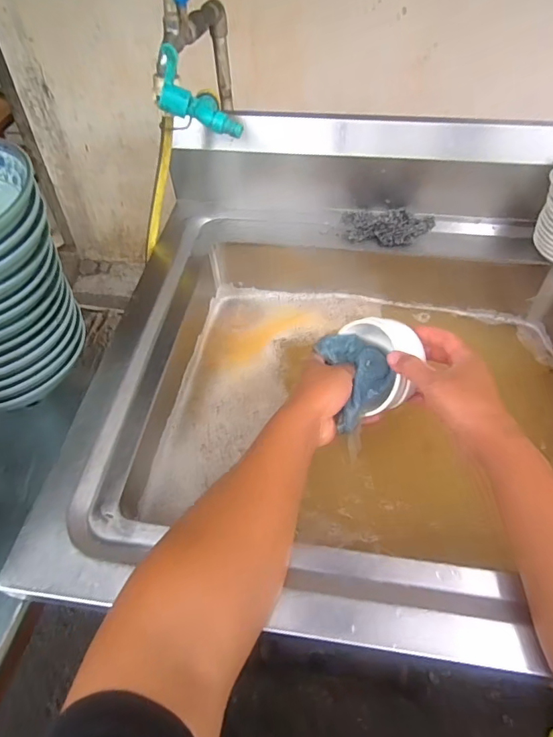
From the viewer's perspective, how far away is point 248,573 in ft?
1.124

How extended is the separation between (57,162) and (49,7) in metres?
0.399

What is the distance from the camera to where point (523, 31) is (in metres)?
0.985

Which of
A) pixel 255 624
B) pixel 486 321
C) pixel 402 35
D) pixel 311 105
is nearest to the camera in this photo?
pixel 255 624

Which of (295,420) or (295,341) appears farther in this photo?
(295,341)

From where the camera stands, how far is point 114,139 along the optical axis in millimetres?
1325

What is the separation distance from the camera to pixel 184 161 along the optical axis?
69.2 cm

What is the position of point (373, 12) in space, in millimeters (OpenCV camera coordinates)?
(224, -822, 1036)

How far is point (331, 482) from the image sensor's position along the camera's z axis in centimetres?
53.2

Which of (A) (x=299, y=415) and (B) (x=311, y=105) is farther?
(B) (x=311, y=105)

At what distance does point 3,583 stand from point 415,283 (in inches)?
26.95

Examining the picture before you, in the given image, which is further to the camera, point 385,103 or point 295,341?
point 385,103

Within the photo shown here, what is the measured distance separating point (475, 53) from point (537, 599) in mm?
1154

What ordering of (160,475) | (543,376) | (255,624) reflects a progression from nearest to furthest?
(255,624)
(160,475)
(543,376)

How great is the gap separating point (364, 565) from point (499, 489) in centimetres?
13.2

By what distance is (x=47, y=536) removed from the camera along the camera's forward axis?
0.417m

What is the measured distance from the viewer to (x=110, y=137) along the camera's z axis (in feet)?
4.347

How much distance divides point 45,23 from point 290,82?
634 mm

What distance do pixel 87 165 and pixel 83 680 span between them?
1445mm

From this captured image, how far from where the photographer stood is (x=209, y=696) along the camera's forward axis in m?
0.288

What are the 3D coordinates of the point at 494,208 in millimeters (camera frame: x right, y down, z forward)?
(321, -238, 678)

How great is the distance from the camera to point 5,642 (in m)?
0.418

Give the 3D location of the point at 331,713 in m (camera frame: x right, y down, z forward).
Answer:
(0.102, 0.640, 0.905)
